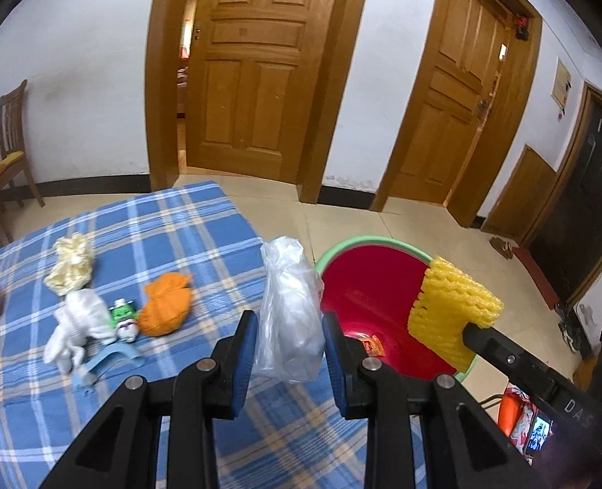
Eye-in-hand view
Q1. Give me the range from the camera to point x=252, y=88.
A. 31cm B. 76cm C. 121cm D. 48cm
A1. C

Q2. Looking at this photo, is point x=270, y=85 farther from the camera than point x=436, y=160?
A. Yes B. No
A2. B

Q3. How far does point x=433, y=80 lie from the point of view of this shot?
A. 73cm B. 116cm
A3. B

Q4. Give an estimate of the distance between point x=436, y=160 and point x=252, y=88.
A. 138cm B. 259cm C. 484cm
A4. A

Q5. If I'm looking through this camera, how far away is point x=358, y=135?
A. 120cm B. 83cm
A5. A

